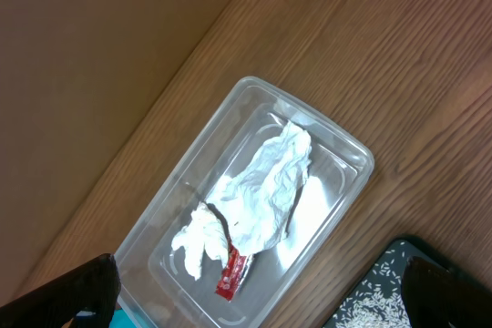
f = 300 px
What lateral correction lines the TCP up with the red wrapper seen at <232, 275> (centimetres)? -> 3.6cm left
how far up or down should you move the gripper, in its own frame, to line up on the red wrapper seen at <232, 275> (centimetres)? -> 22.3cm down
